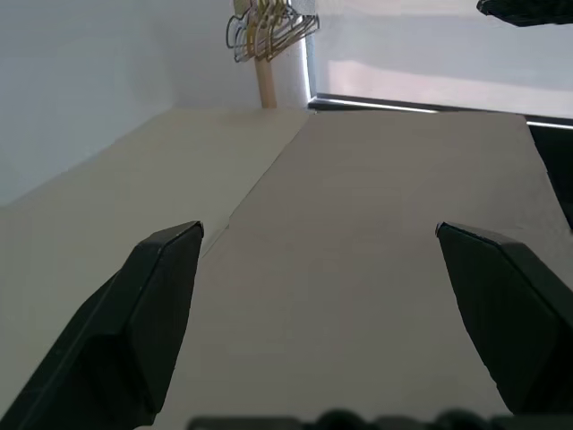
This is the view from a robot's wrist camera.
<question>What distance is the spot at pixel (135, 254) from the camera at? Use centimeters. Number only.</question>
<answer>7.5</answer>
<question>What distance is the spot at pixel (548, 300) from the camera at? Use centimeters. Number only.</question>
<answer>6.3</answer>
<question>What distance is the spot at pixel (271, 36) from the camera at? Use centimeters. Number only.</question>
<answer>71.8</answer>
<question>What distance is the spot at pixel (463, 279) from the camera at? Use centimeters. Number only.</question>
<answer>9.1</answer>
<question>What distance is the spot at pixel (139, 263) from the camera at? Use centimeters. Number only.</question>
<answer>7.2</answer>
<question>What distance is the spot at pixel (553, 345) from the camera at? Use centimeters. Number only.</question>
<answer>6.1</answer>
